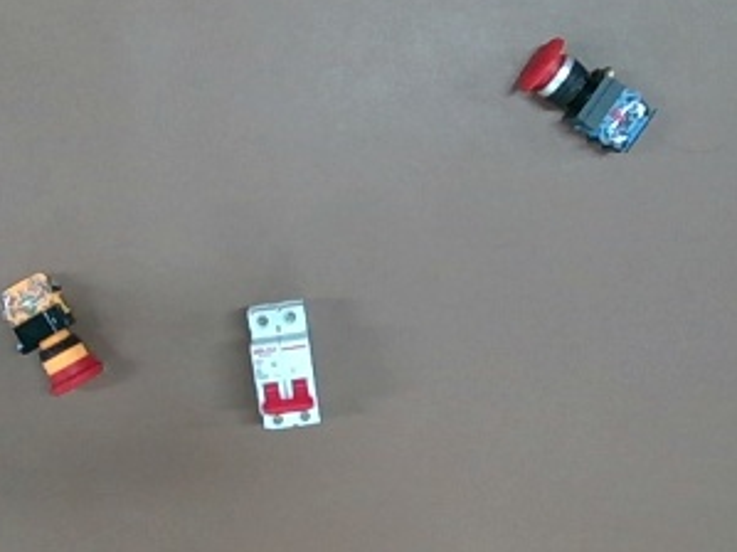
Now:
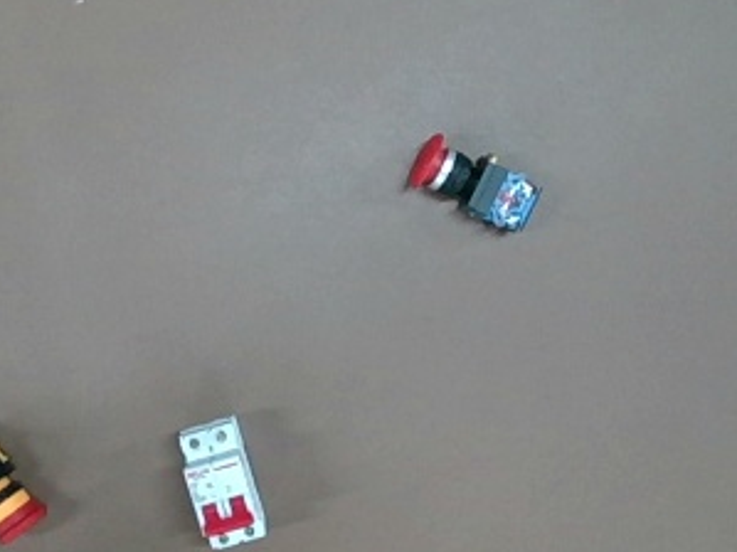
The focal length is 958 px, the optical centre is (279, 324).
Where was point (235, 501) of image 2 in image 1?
[297, 383]
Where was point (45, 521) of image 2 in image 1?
[100, 378]
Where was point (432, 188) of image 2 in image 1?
[541, 95]
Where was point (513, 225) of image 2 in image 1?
[619, 145]
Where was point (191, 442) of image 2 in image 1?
[259, 319]
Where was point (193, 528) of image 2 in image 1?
[251, 405]
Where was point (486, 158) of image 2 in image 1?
[603, 71]
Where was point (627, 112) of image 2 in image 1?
out of view
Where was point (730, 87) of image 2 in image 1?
out of view
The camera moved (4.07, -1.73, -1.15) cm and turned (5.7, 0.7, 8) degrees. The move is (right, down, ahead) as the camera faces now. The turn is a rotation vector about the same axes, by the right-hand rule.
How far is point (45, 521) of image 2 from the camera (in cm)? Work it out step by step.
Match in image 1: (100, 378)
Lens distortion: small
With the camera's turn undone = (100, 378) rotated by (-5.7, -0.7, -8) degrees = (102, 500)
Disparity in x = 102 − 45 = 57 px
Pixels from centre = 102 − 279 = -177 px
Depth = (focal length × move right − pixels from centre × move ahead) / disparity = (958 × 4.07 − (-177) × (-1.15)) / 57 = (3899.06 − 203.55) / 57 = 3695.51 / 57 = 64.8 cm
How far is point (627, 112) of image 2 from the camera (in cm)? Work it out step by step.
Match in image 1: out of view, so can't triangulate
Depth ≈ 62.8 cm
